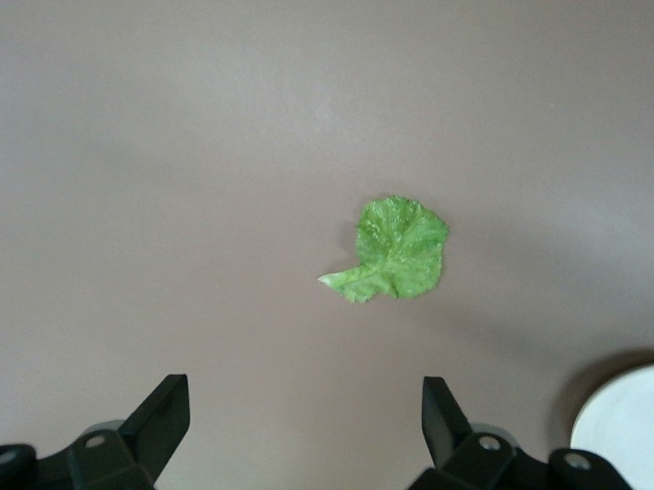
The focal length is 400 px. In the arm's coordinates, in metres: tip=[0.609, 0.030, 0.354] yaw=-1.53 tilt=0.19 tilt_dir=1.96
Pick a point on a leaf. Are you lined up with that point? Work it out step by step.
Leaf: at (401, 235)
Spot straight below the gripper: (370, 256)
Gap right in the image ≈ 0.038 m
Gap up in the image ≈ 0.026 m
Image right, in the arm's axes = (cos(yaw), sin(yaw)) = (cos(-1.53), sin(-1.53)) = (0.041, -0.999)
Image up, in the arm's axes = (-sin(yaw), cos(yaw)) = (0.999, 0.041)
Move = gap right × image right + gap up × image up = 0.038 × (0.041, -0.999) + 0.026 × (0.999, 0.041) = (0.028, -0.037) m
Target = tip + move = (0.609, 0.030) + (0.028, -0.037) = (0.637, -0.007) m
Length of the move = √(0.028² + (-0.037)²) = 0.046 m
Lined up (within 0.02 m)? 0.046 ≥ 0.02, so no
